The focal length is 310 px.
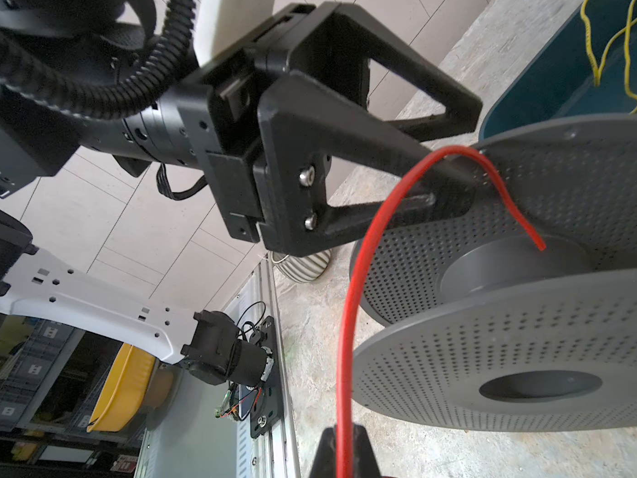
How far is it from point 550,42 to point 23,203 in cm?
85.6

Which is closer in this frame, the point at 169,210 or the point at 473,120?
the point at 473,120

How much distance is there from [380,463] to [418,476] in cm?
4.6

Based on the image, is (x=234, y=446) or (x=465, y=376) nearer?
(x=465, y=376)

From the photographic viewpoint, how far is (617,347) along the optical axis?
0.305ft

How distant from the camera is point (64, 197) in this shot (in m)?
0.647

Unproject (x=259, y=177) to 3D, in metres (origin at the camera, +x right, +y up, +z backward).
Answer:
(-0.021, 0.020, -0.114)

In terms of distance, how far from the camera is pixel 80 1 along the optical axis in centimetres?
13.5

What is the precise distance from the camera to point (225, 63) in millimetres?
113

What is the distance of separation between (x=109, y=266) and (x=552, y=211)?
2.701 ft

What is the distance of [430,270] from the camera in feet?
0.584

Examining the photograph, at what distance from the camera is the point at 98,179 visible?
64.2 centimetres

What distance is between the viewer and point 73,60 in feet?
0.467

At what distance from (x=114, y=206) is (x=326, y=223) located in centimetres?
67.8

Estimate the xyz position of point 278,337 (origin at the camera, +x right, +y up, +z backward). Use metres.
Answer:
(-0.069, -0.168, -0.545)

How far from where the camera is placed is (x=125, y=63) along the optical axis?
0.138 m

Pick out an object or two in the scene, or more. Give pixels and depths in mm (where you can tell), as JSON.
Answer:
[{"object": "grey perforated spool", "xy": [587, 354], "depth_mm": 99}, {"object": "cable", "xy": [350, 330]}]
